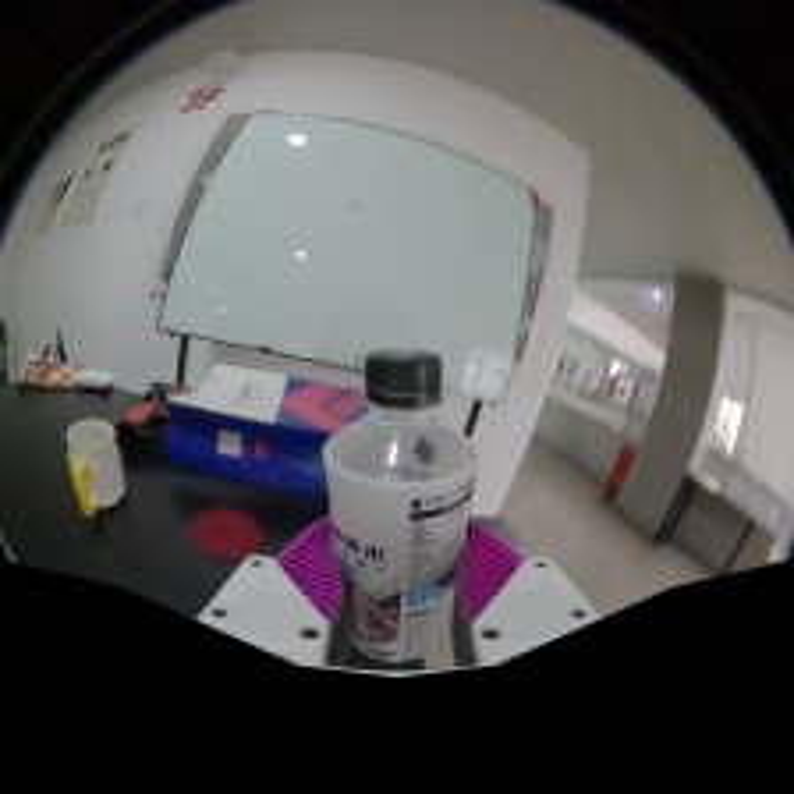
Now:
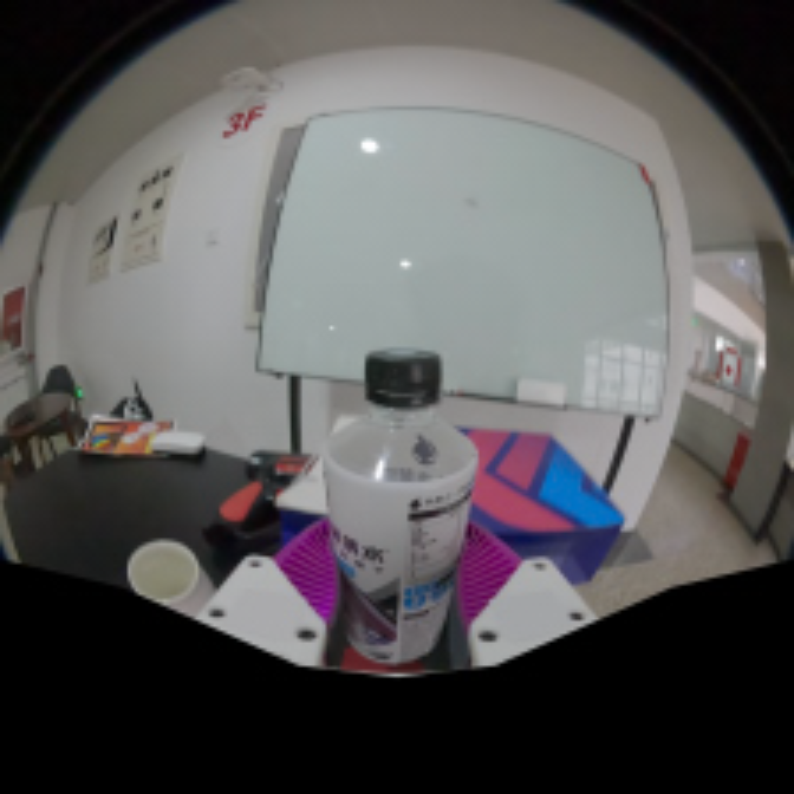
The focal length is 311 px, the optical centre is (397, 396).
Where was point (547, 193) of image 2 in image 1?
[426, 206]
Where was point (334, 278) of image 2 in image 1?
[232, 256]
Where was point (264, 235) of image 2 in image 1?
[183, 211]
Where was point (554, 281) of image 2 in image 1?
[412, 279]
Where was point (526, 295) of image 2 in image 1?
[384, 288]
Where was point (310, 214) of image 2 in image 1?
[225, 199]
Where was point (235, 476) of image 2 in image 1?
[135, 405]
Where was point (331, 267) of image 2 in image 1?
[231, 246]
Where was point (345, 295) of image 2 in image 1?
[237, 271]
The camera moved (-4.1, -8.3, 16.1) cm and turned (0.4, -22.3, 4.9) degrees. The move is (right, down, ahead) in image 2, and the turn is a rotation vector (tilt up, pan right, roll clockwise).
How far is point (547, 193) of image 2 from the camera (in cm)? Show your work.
In image 1: (426, 206)
Lens distortion: too large to triangulate
Depth ≈ 65.2 cm
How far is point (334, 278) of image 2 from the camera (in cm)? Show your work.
In image 1: (232, 256)
Lens distortion: too large to triangulate
Depth ≈ 76.6 cm
